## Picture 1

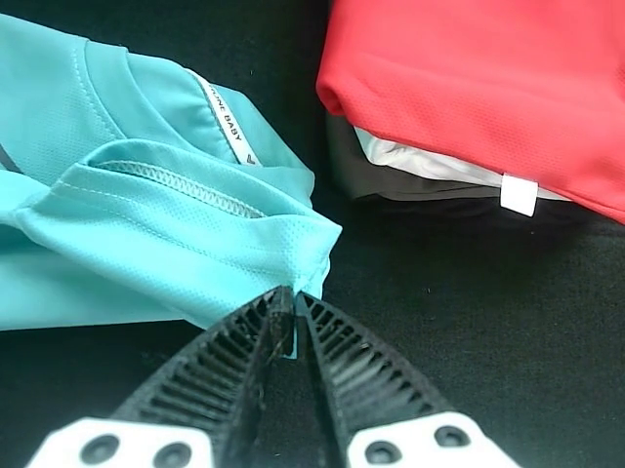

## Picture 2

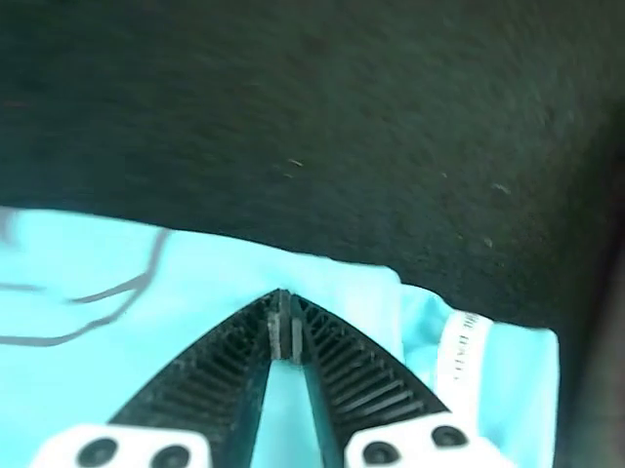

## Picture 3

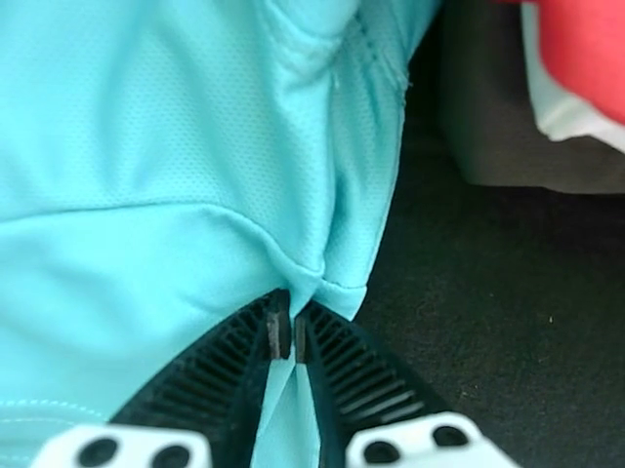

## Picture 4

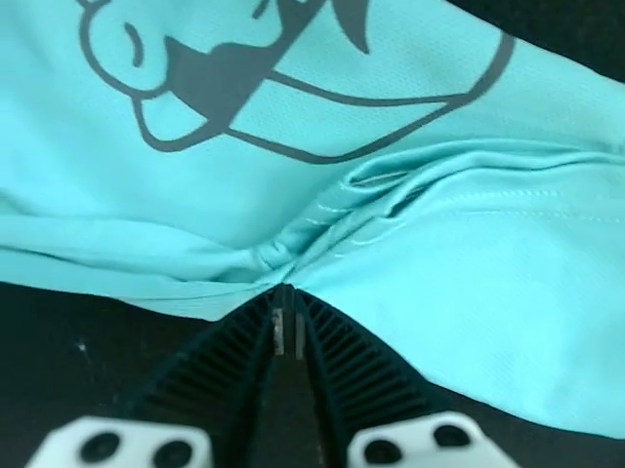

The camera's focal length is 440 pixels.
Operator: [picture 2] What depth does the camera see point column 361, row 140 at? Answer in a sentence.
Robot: It's 5.4 inches away.
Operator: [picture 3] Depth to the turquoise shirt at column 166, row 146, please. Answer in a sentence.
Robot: That's 4.6 inches.
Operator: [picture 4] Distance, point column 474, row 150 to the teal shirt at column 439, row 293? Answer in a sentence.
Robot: I'd say 2.0 inches.
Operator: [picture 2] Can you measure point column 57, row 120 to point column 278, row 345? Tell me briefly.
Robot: Estimated: 3.7 inches.
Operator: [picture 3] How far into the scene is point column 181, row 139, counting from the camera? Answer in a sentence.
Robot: I'd estimate 4.6 inches.
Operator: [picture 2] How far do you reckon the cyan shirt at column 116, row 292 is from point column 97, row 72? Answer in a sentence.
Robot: It's about 2.6 inches.
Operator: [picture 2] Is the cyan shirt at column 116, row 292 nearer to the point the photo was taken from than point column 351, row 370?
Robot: No.
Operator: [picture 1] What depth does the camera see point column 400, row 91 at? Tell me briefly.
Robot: Maybe 6.8 inches.
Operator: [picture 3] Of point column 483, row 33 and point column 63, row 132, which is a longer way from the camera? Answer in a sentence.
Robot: The farther one is point column 63, row 132.
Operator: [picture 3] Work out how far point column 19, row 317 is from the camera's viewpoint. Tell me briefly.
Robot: Estimated at 5.2 inches.
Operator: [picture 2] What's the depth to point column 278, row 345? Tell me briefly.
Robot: 4.8 inches, roughly.
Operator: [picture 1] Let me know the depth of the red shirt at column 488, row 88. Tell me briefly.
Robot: Maybe 7.1 inches.
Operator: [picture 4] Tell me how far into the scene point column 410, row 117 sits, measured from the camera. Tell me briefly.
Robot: Somewhere near 5.4 inches.
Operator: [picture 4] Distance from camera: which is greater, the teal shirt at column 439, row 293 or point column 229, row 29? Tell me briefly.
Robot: The teal shirt at column 439, row 293.
